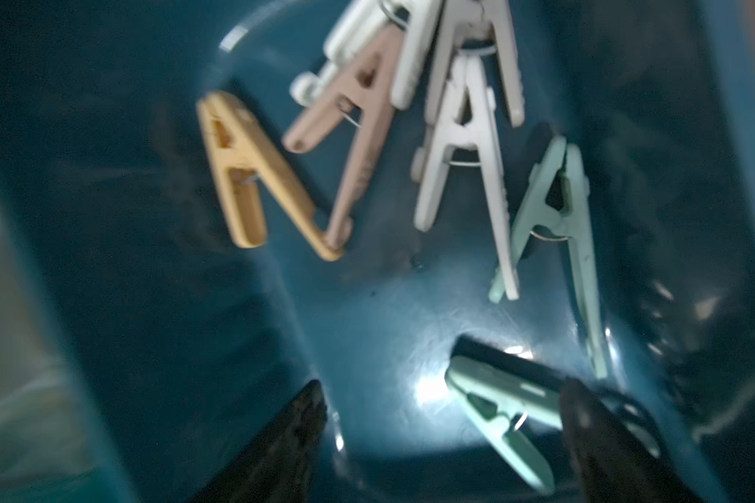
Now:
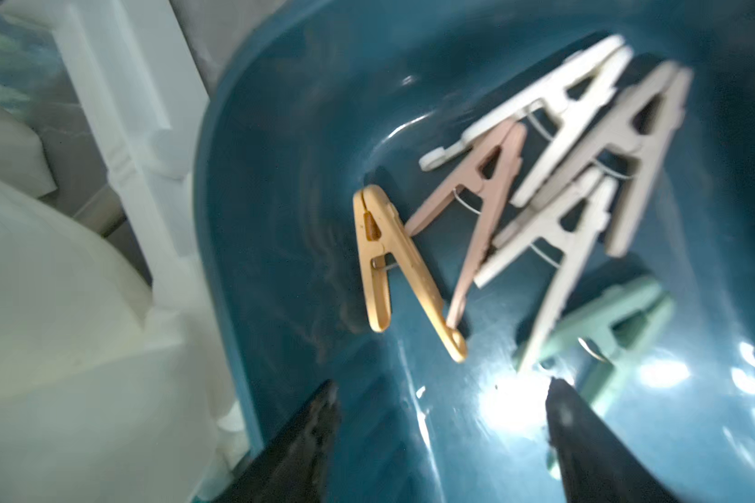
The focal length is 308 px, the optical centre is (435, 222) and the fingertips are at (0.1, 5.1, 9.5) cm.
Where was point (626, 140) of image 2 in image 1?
[470, 11]
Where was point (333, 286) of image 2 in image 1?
[187, 200]
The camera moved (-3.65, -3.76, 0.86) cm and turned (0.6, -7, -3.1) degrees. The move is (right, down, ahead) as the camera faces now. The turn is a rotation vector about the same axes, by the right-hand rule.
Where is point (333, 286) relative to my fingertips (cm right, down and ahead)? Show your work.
Match in image 1: (187, 200)
Lens distortion: small
Without the rotation = (187, 200) rotated by (-0.6, 7, 3.1) degrees = (245, 194)
Shift in y = 194 − 286 = -92 px
Pixels from centre = 194 − 222 = -28 px
Depth = (focal length × move down − pixels from centre × move ahead) / shift = (308 × (-3.76) − (-28) × 0.86) / (-92) = (-1158.08 − (-24.08)) / (-92) = -1134 / (-92) = 12.3 cm
Right of the camera ≈ -4.1 cm
Down from the camera ≈ 2.4 cm
Offset = (right, down, depth) − fingertips = (-4.1, 2.4, 12.3) − (0.1, 5.1, 9.5) = (-4.2, -2.7, 2.8) cm
If I closed now, would that point be between the fingertips? no
